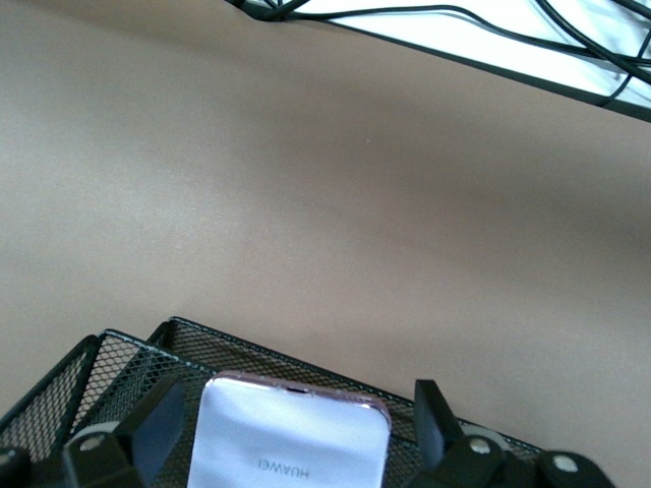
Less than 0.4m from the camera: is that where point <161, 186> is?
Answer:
yep
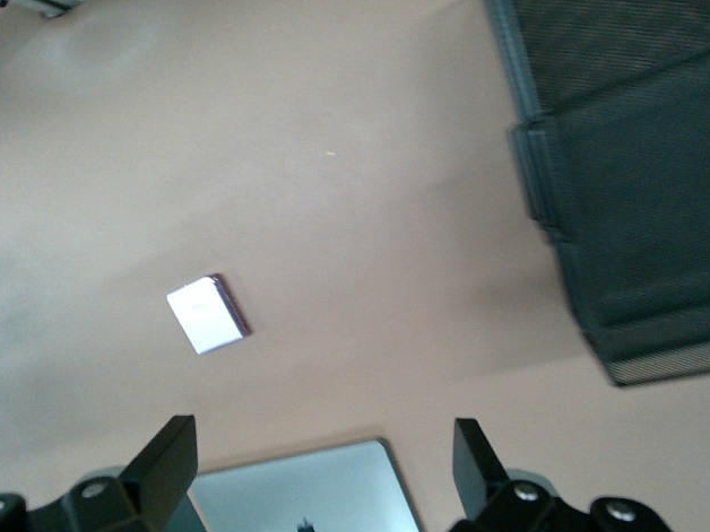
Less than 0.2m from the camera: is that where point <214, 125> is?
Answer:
nope
